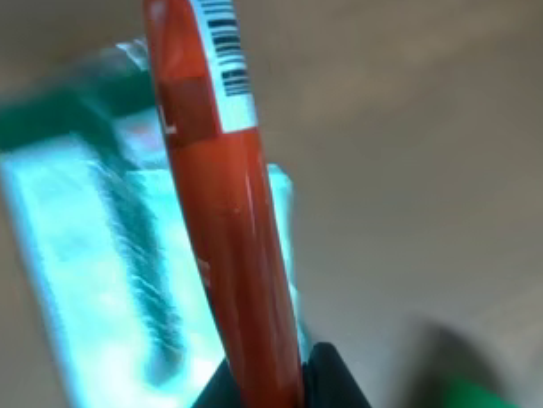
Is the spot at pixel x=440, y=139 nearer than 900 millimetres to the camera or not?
yes
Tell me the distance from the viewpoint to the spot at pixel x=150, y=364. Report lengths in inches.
Estimated at 13.0 inches.
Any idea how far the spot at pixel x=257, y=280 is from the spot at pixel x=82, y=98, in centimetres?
30.5 centimetres
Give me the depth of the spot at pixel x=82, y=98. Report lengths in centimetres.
About 34.8 centimetres.
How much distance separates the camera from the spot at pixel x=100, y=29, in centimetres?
Approximately 36.1 centimetres.
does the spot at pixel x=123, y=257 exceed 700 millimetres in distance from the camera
no
